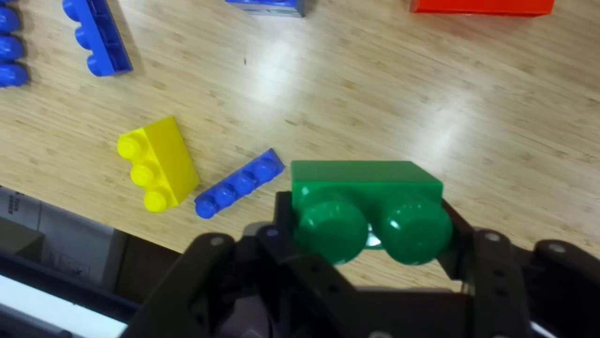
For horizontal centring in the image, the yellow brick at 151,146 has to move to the right.
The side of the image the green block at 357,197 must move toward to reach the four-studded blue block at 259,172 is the left.
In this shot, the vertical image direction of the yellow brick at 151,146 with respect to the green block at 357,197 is up.
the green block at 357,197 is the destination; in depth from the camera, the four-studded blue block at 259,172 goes closer
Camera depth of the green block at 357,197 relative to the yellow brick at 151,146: closer.
